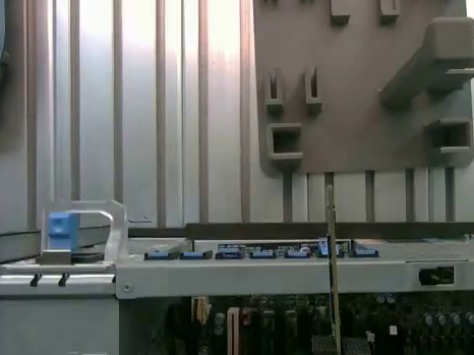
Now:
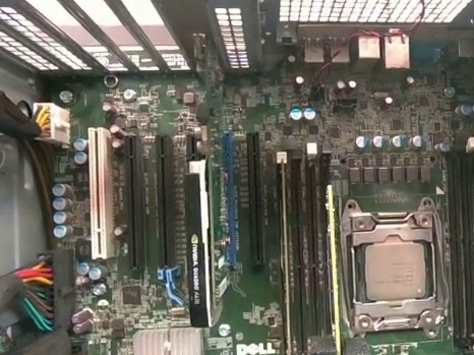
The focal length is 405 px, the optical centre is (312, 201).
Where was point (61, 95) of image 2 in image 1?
hidden
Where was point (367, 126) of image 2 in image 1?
[433, 303]
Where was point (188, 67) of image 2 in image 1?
hidden
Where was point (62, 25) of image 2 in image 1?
hidden
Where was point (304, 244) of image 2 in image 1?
out of view
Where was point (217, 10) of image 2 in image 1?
hidden
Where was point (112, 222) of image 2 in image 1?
out of view
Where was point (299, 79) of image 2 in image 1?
hidden
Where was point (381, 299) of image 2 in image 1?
out of view
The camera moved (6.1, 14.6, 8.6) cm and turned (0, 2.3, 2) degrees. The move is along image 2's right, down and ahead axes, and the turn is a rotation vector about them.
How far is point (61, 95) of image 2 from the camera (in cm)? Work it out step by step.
Same point in image 1: hidden, so can't triangulate
Depth by eye ≈ 27.0 cm
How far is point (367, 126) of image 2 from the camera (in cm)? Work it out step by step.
Same point in image 1: (433, 303)
Lens distortion: small
Without the rotation = (433, 303) rotated by (0, -2.3, -2) degrees = (419, 298)
Parallax in y = 298 − 126 = 172 px
Pixels from centre = 298 − 201 = 97 px
Depth = (focal length × move down − pixels from centre × move ahead) ÷ parallax = (405 × 14.6 − 97 × 8.6) ÷ 172 = (5913 − 834.2) ÷ 172 = 5078.8 ÷ 172 = 29.5 cm
